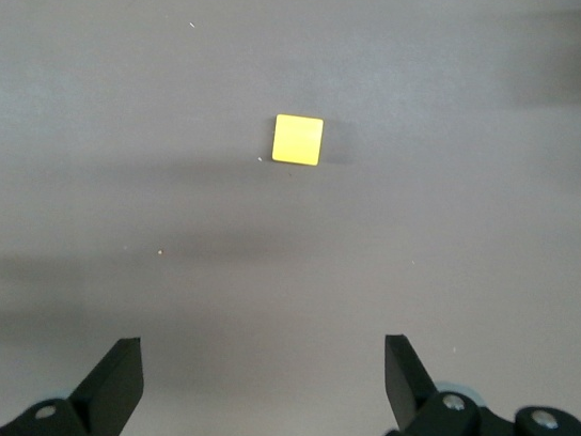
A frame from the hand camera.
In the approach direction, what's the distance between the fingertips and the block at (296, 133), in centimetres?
Looks like 29.3cm.
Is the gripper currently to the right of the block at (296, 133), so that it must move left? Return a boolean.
False
